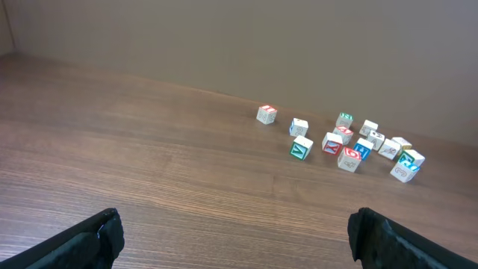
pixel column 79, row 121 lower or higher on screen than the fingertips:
higher
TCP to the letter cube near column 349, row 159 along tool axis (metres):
0.303
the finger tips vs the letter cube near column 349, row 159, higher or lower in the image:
lower
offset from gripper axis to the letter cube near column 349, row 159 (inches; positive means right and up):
[7.9, -6.3]
